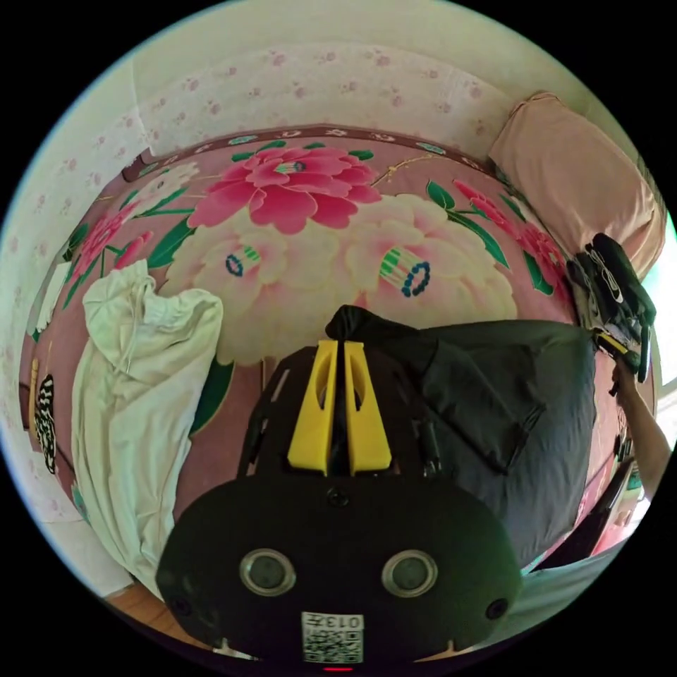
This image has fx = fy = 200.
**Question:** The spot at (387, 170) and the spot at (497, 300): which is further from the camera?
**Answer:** The spot at (387, 170).

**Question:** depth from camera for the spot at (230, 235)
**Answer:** 11.7 inches.

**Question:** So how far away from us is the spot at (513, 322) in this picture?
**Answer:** 10.6 inches.

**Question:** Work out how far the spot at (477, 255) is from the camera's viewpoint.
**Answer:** 12.7 inches.

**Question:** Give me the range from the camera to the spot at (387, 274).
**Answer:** 11.1 inches.

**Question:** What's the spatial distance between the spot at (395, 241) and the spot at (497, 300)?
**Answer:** 8.4 inches.

